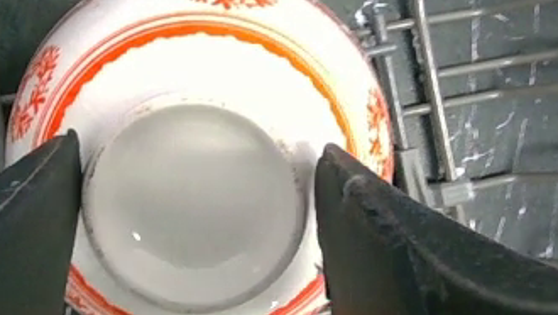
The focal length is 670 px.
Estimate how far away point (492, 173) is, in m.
0.225
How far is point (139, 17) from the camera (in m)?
0.141
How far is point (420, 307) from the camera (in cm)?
7.5
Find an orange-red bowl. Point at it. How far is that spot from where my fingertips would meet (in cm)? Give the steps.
Where the fingertips would meet: at (194, 160), depth ≈ 14.9 cm
Orange-red bowl: at (198, 224), depth ≈ 13.2 cm
Forward = object depth − fingertip depth = 13.2 − 14.9 = -1.7 cm
Right of the fingertips ≈ 0.1 cm
Down from the fingertips ≈ 1.1 cm
Straight-line distance = √(forward² + right² + down²) = √((-1.7)² + 0.1² + 1.1²) = 2.0 cm
